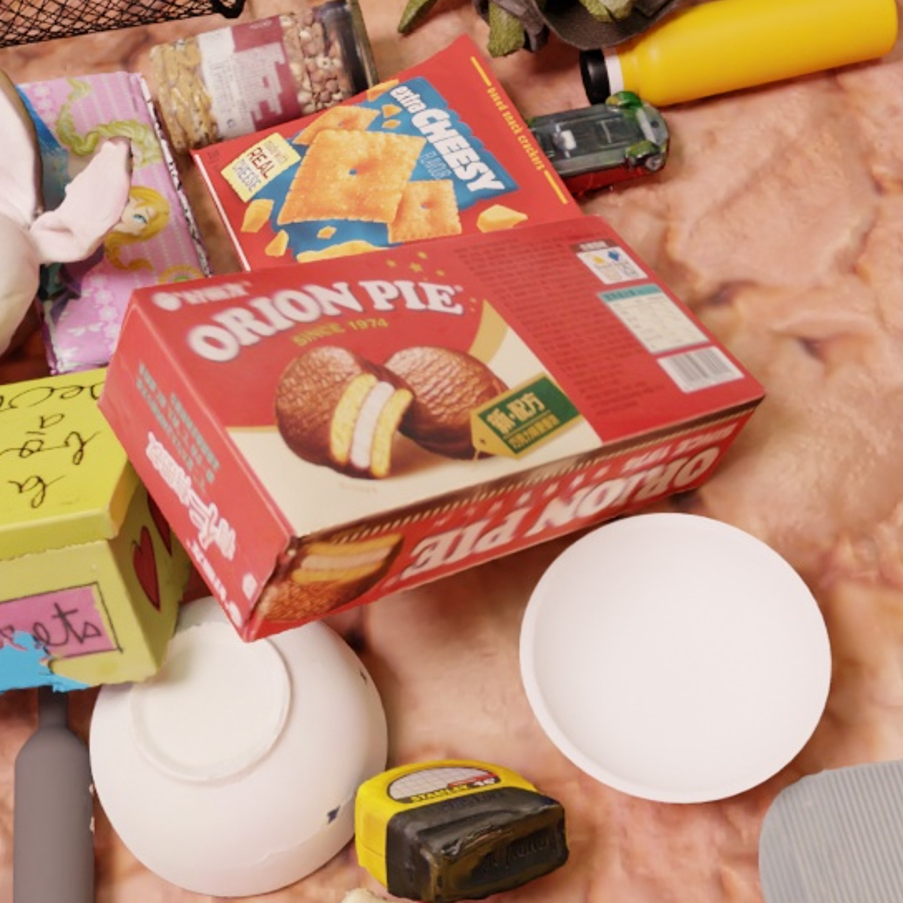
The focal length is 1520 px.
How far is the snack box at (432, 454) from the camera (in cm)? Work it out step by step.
Opposite edges: (145, 488), (686, 306)
Actual span ≈ 21.3 cm
Apparent span = √((686 − 145)² + (488 − 306)²) = 571 px
Depth = focal length × actual span / apparent span = 1520 × 21.3 / 571 = 56.7 cm
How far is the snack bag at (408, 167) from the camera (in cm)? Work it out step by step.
Opposite edges: (233, 249), (525, 122)
Actual span ≈ 14.4 cm
Apparent span = √((525 − 233)² + (249 − 122)²) = 318 px
Depth = focal length × actual span / apparent span = 1520 × 14.4 / 318 = 68.8 cm
